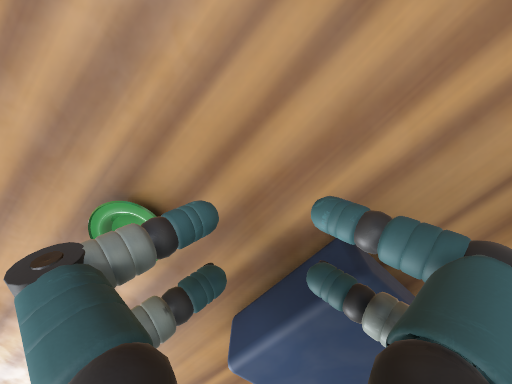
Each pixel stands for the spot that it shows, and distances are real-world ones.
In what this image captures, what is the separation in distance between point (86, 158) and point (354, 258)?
198mm

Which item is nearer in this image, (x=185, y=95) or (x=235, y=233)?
(x=185, y=95)

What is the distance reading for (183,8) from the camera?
0.126 metres

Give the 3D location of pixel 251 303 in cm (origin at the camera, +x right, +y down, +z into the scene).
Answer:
(-0.4, 10.3, 21.0)

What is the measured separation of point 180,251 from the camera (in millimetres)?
194

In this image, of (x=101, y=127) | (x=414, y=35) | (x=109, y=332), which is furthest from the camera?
(x=101, y=127)

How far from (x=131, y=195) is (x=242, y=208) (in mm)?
84

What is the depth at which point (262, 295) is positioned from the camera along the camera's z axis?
205mm

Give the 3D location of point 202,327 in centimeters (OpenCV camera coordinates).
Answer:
(-5.5, 13.8, 23.3)

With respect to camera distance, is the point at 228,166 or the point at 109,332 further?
the point at 228,166

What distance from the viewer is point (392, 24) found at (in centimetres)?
12.8

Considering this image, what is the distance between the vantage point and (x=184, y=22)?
0.128 m

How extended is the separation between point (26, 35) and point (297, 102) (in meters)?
0.163

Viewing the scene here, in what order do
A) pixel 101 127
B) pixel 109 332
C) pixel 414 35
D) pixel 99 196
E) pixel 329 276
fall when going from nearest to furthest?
pixel 109 332 < pixel 329 276 < pixel 414 35 < pixel 101 127 < pixel 99 196

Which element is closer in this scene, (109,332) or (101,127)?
(109,332)

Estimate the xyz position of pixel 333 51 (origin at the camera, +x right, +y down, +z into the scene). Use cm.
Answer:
(4.5, -8.2, 13.3)

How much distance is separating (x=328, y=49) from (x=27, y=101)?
0.625 ft

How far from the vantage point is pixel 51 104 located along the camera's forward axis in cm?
14.7

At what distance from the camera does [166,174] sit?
0.542 feet

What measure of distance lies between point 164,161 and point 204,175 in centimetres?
2.9

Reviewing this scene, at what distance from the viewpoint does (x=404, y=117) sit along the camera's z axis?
5.81 inches

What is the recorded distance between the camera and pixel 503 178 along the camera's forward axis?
6.45 inches

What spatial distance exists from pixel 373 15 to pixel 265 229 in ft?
0.497
